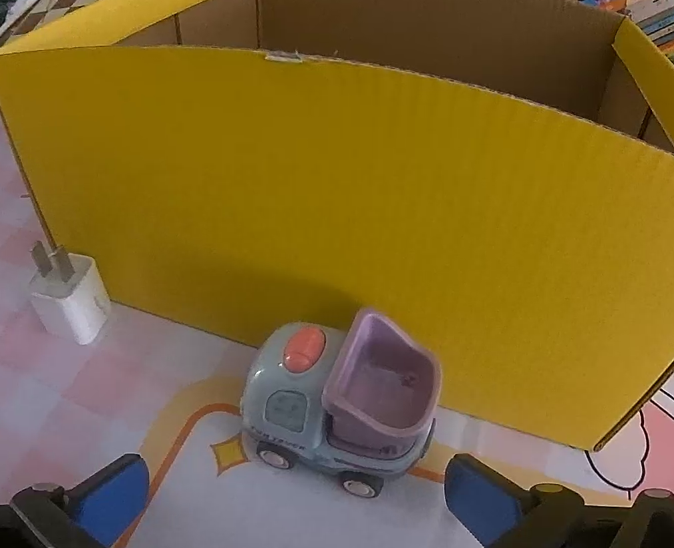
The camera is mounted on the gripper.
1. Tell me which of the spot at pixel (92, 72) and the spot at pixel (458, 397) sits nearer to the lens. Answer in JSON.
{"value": "spot at pixel (92, 72)"}
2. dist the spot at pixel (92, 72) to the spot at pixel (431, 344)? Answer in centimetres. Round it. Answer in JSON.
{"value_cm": 13}
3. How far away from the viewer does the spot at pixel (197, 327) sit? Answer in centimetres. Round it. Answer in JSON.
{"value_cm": 20}
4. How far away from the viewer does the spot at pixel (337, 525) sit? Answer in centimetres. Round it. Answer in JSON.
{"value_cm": 14}
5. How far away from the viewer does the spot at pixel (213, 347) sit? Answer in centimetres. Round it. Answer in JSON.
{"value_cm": 19}
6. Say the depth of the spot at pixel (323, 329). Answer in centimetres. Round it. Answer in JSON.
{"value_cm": 15}
